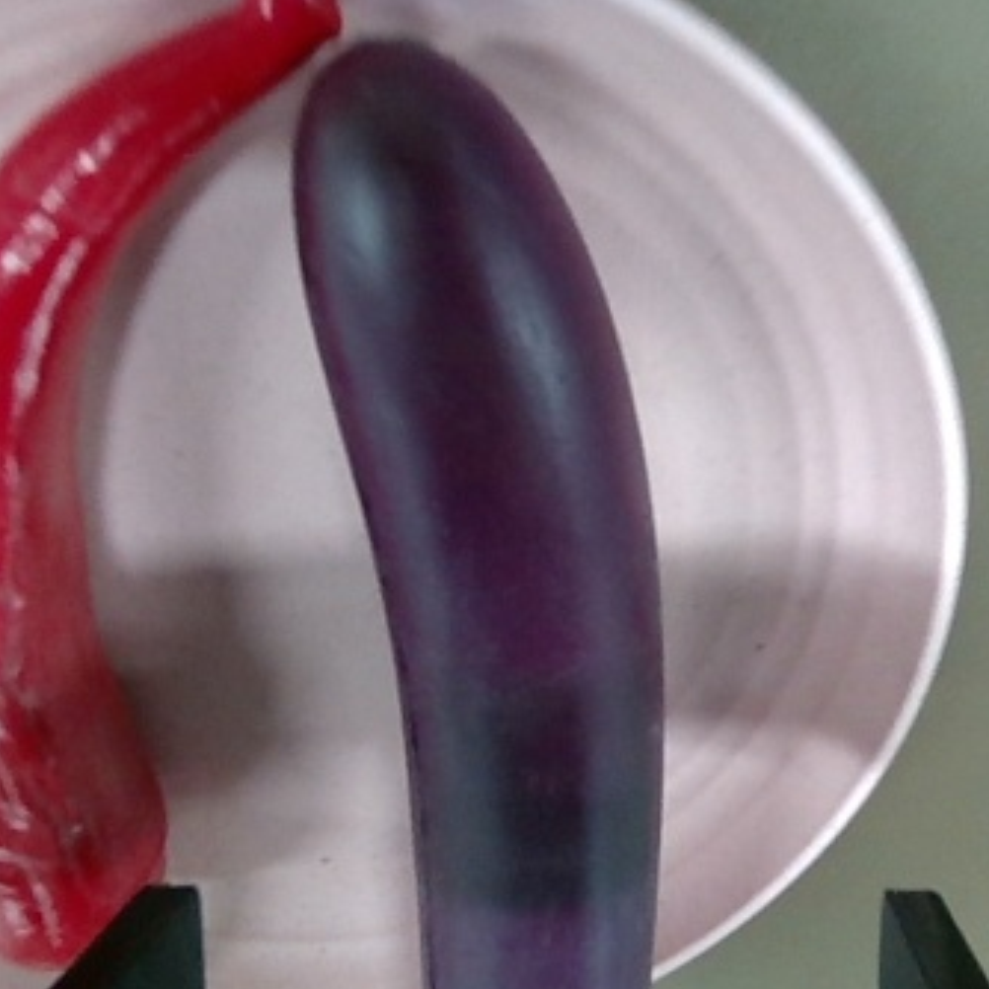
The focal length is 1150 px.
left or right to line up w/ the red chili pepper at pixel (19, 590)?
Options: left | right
left
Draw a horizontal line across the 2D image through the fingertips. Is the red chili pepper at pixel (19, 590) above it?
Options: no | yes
yes
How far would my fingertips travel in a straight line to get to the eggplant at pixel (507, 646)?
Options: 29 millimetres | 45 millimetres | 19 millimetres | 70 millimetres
45 millimetres
